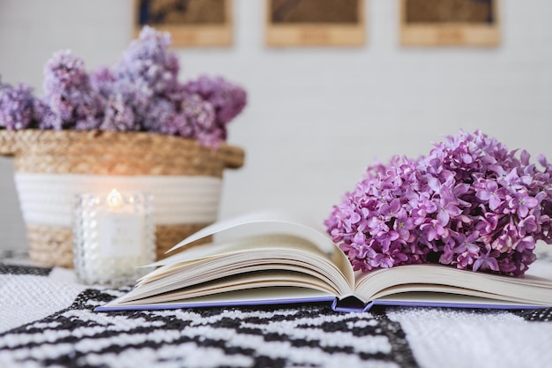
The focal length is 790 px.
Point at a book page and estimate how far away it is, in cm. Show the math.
Location: (243, 269)
Edge pixels: (125, 296), (346, 260)
Apparent span = sqrt((346 - 125)^2 + (296 - 260)^2) = 224 px
Physical span: about 16.2 cm
Depth = focal length * physical span / apparent span = 790 * 16.2 / 224 = 57.1 cm
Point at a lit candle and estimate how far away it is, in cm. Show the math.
Location: (113, 237)
Edge pixels: (106, 284), (119, 191)
Apparent span = sqrt((119 - 106)^2 + (284 - 191)^2) = 94 px
Physical span: about 8.3 cm
Depth = focal length * physical span / apparent span = 790 * 8.3 / 94 = 69.8 cm
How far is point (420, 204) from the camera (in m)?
0.566
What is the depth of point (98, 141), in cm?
75.6
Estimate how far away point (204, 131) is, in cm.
79.5
